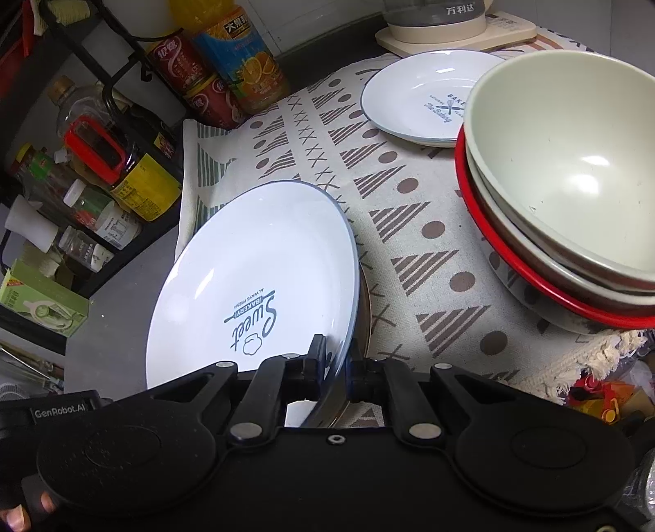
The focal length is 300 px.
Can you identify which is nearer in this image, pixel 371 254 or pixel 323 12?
pixel 371 254

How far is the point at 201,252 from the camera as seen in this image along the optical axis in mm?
230

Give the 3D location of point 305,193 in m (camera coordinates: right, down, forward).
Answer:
(-0.020, -0.050, 0.191)

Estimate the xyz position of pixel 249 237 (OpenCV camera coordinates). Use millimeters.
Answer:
(-64, -25, 221)

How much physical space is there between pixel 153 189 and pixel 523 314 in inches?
15.25

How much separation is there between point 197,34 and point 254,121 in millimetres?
156

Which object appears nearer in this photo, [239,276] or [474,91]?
[474,91]

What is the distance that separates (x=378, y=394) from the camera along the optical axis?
94 millimetres

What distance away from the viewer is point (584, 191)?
0.498ft

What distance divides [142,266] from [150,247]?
0.095ft

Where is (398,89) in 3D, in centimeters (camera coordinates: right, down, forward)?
(6.8, -19.8, 28.3)

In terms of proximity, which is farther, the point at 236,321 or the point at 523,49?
the point at 523,49

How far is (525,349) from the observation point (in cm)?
15.7

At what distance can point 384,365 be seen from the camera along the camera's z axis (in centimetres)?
9.6

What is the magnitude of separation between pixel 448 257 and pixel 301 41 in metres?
0.434

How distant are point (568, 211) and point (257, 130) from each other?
0.372m

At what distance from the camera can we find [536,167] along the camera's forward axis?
15.3 centimetres

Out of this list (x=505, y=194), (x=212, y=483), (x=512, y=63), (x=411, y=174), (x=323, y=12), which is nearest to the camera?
(x=212, y=483)

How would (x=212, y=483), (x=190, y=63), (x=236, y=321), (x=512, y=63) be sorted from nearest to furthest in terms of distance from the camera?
(x=212, y=483) < (x=512, y=63) < (x=236, y=321) < (x=190, y=63)

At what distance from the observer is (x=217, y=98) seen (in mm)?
369

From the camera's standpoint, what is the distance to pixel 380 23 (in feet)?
1.214

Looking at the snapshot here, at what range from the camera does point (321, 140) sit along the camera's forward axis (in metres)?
0.310

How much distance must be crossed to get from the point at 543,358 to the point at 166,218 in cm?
41.5
